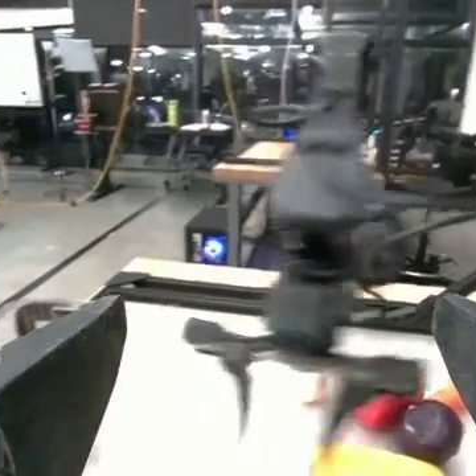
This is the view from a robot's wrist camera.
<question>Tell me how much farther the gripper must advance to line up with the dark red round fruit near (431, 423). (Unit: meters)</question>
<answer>0.224</answer>
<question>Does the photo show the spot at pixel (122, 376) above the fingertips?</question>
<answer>no</answer>
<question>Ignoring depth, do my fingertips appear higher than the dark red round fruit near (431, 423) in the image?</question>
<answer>yes</answer>
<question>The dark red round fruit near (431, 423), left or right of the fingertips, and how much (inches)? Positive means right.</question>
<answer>6.7</answer>
